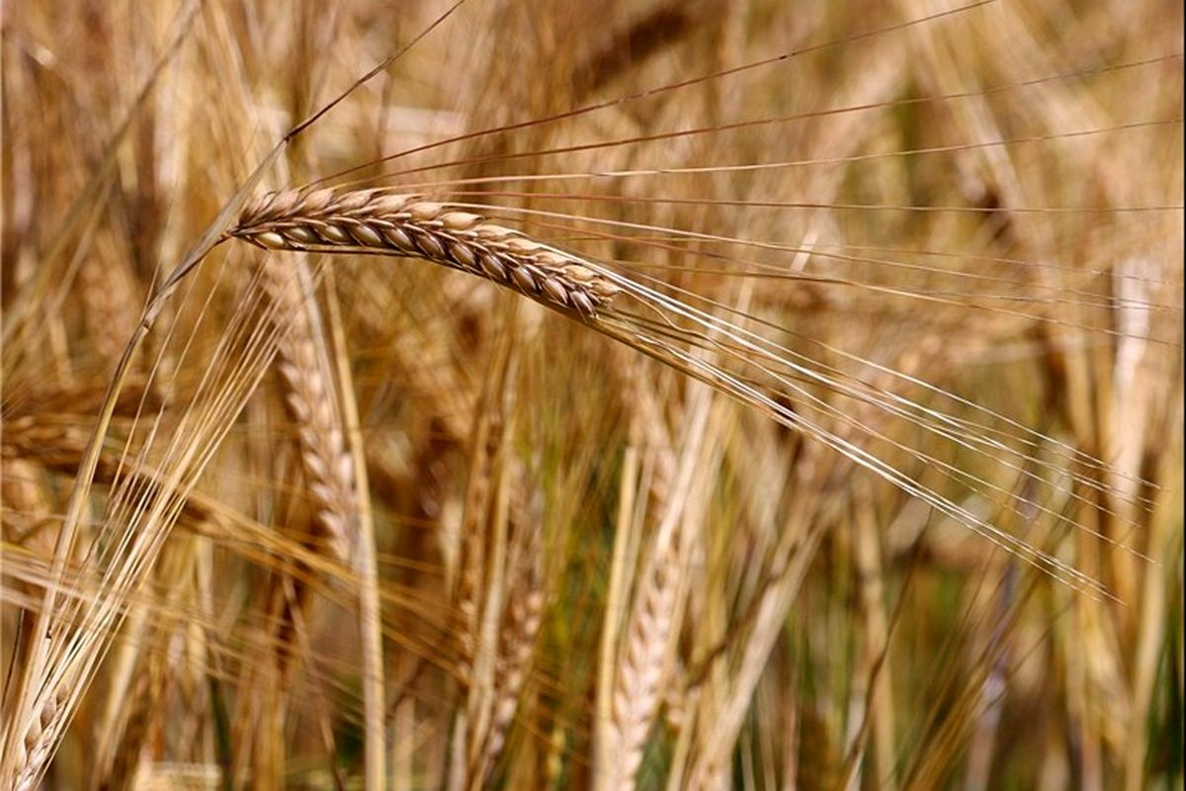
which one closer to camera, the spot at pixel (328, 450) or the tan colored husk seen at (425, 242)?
the tan colored husk seen at (425, 242)
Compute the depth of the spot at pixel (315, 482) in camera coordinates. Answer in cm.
63.3 centimeters
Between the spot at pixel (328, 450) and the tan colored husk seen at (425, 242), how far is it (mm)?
155 millimeters
